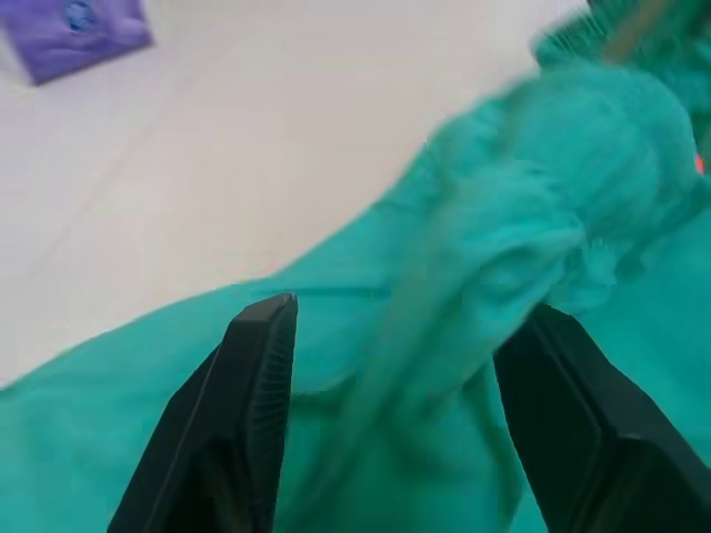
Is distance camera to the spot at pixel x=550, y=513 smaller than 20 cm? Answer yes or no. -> Yes.
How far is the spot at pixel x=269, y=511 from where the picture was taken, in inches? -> 2.8
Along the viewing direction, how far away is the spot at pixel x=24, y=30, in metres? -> 0.348
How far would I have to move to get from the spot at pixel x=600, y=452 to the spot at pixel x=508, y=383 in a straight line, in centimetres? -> 2.0
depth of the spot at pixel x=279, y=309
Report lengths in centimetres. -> 8.4
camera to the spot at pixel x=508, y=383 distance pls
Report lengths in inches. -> 3.1
